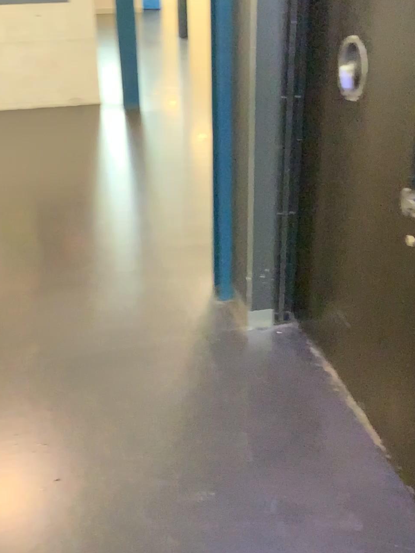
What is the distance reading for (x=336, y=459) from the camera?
2.16m

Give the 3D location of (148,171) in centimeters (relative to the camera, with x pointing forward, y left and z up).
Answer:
(433, 37, 66)

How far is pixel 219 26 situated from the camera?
231 cm

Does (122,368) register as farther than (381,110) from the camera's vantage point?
Yes

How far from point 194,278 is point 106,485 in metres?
1.26

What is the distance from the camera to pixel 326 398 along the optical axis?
7.93 feet

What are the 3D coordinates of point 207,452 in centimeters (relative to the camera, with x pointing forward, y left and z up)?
(220, 0, -55)

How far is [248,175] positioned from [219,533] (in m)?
1.24

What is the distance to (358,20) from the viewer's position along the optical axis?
6.50 feet

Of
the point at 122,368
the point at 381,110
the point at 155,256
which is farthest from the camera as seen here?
the point at 155,256

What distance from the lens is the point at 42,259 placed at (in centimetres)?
335

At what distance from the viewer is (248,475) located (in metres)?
2.11

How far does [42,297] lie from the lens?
3.04 metres

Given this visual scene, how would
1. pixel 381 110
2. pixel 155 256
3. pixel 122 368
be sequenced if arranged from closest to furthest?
pixel 381 110 → pixel 122 368 → pixel 155 256

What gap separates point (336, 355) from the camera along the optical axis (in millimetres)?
2465

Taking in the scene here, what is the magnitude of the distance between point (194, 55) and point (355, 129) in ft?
2.70

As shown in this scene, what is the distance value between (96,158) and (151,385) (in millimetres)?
2431

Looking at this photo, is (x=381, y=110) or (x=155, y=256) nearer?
(x=381, y=110)

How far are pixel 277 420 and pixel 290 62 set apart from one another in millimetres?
1231

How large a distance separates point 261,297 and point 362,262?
0.68 metres

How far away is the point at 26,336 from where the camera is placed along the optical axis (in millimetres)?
2777

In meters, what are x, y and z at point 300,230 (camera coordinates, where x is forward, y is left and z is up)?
(2.67, -0.36, 0.18)
